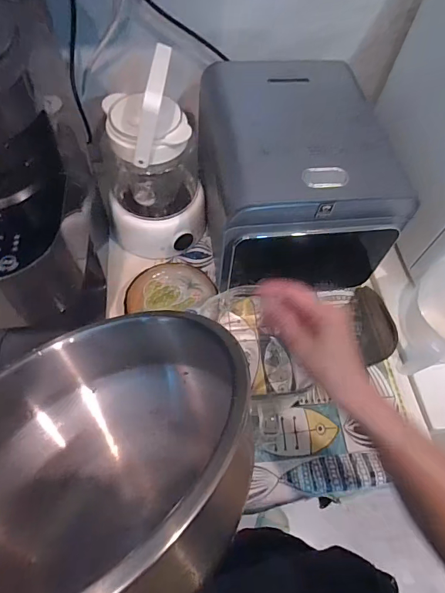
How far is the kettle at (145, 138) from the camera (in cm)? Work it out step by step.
Endpoints: (158, 43), (184, 252)
Actual span ≈ 31.3 cm
Span in pixels = √((184 − 158)² + (252 − 43)²) = 211 px
Focal length ≈ 390 px
Distance from the camera = focal length × actual span ÷ span in pixels = 390 × 31.3 ÷ 211 = 57.9 cm
